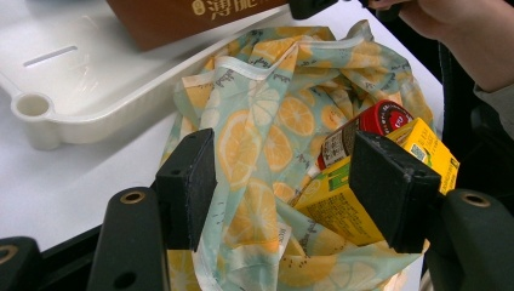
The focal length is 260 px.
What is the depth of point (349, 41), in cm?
24.4
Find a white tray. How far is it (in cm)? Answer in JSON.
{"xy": [83, 83], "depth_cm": 18.4}
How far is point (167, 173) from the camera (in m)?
0.073
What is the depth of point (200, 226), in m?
0.085
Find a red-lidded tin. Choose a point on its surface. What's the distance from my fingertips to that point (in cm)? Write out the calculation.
Where the fingertips would meet: pixel (280, 150), depth ≈ 11.2 cm
Red-lidded tin: pixel (382, 118), depth ≈ 21.1 cm
Ahead = object depth - fingertip depth = 21.1 - 11.2 = 9.9 cm
Right of the fingertips ≈ 9.1 cm
Down from the fingertips ≈ -2.4 cm
Total distance = √(ahead² + right² + down²) = √(9.9² + 9.1² + (-2.4)²) = 13.7 cm
